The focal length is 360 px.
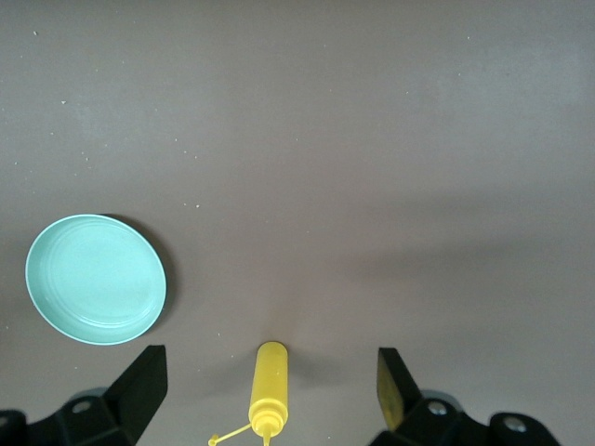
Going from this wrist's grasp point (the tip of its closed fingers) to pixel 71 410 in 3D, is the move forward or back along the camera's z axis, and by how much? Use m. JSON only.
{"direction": "back", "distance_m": 0.061}

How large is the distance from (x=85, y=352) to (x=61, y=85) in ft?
1.31

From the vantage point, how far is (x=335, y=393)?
58.4cm

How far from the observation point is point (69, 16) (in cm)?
45.8

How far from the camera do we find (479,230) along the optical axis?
0.52m

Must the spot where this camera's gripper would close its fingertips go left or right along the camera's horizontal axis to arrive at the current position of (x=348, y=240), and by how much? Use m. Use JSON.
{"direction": "right", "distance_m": 0.081}

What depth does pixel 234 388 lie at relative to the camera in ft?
1.91

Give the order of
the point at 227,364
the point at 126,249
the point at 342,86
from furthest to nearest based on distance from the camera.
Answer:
the point at 227,364
the point at 126,249
the point at 342,86

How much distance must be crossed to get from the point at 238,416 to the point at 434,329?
1.150ft

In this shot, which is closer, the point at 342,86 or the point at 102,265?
the point at 342,86

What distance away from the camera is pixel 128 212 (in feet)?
1.69

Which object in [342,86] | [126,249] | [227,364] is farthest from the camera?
[227,364]

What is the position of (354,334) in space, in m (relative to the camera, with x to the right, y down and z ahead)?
(0.085, 0.172, 0.559)

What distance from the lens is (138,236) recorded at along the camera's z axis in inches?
19.81

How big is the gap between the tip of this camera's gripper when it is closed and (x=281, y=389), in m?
0.30

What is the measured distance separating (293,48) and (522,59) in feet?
1.00

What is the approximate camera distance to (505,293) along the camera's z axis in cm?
54.6

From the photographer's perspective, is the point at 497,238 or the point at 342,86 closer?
the point at 342,86

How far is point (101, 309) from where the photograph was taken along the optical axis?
543 mm

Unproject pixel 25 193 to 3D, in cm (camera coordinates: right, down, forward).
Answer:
(-39.2, -4.4, 51.0)

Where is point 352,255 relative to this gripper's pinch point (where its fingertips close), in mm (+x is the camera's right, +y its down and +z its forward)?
(89, -15, 365)

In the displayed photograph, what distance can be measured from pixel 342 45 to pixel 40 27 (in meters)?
0.39

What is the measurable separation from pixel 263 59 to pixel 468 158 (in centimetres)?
31.1

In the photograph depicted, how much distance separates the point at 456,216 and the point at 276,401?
13.73 inches

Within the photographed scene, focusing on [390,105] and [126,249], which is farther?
[126,249]

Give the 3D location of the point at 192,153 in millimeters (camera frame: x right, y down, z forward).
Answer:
(-148, -98, 497)

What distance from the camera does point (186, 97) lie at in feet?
1.58
